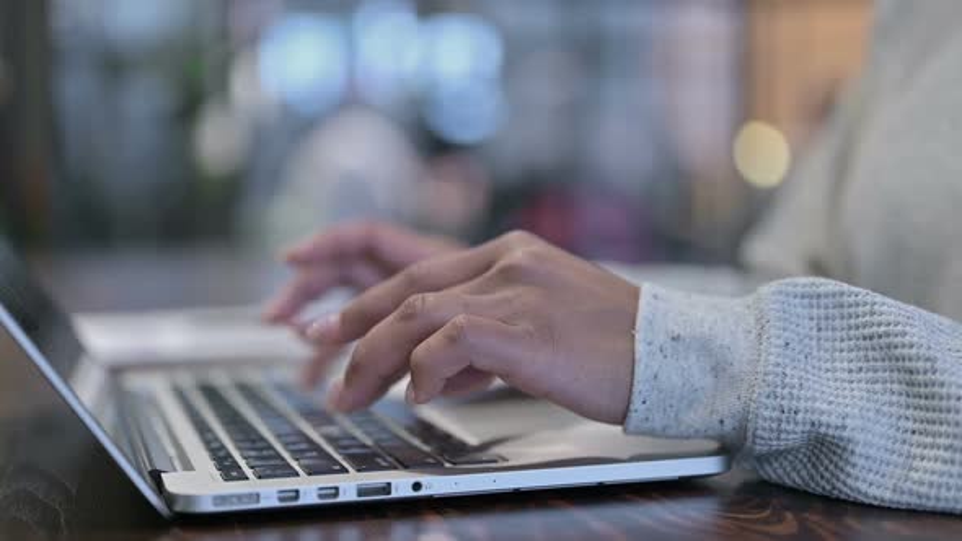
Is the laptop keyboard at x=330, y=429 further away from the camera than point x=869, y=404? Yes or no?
Yes

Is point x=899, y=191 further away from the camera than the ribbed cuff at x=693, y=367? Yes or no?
Yes

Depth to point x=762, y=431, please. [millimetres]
About 700 millimetres

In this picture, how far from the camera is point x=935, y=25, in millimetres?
About 966 millimetres

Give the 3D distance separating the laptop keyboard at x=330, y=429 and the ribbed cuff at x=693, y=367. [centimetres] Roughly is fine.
About 18 centimetres

